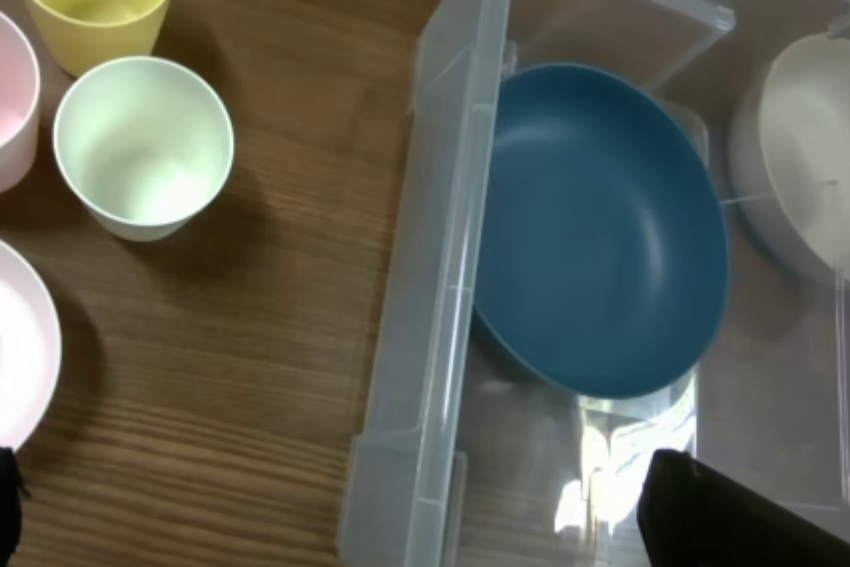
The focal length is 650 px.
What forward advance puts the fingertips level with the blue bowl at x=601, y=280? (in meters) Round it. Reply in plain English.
For the fingertips to be even with the blue bowl at x=601, y=280, the arm must advance 0.28 meters.
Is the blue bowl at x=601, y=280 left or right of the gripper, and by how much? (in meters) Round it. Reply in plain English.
With respect to the gripper tips, the lateral displacement of the blue bowl at x=601, y=280 is 0.17 meters right.
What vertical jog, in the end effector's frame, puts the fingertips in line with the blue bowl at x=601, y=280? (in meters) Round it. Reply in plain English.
The gripper's vertical error to the blue bowl at x=601, y=280, expressed in its own frame, is 0.12 meters down.
